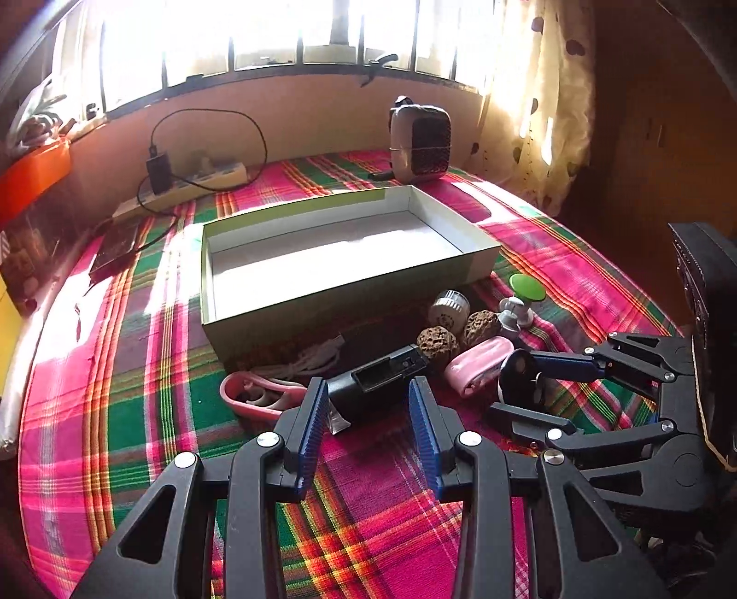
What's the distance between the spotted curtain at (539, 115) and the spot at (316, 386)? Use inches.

approx. 35.6 in

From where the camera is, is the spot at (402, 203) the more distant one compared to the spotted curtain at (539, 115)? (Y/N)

N

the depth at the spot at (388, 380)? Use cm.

approx. 14.6 cm

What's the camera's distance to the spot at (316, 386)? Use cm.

approx. 11.0 cm

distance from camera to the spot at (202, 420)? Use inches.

approx. 5.5 in

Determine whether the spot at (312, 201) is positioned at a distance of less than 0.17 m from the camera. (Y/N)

N

